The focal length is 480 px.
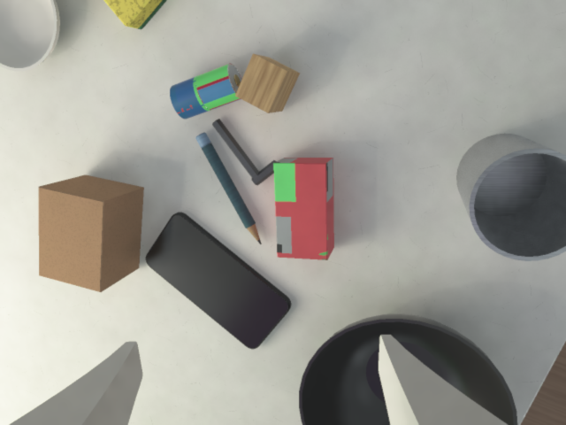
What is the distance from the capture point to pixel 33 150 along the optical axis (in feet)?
1.75

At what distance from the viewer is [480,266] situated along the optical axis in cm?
43.6

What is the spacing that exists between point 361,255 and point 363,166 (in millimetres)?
85

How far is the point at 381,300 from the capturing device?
0.47m

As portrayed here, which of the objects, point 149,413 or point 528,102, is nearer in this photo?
point 528,102

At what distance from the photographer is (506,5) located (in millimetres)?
383

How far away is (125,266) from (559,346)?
42.3cm

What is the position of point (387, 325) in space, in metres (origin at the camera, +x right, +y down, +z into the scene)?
(0.099, 0.106, 0.456)

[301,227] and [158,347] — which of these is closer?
[301,227]

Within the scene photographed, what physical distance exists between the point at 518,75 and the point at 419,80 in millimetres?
77

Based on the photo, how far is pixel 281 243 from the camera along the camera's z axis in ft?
1.44

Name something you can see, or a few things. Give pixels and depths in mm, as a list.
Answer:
- bowl [355,381]: 488 mm
- block [267,84]: 401 mm
- hex key [242,156]: 461 mm
- phone [217,281]: 501 mm
- mug [516,196]: 410 mm
- box [304,207]: 426 mm

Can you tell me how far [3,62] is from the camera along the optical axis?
487 millimetres

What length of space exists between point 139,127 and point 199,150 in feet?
0.23

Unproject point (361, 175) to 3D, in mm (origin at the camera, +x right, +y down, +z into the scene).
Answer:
(72, -34, 445)

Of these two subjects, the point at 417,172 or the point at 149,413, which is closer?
the point at 417,172

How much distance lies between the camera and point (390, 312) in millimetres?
468

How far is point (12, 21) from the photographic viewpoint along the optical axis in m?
0.50
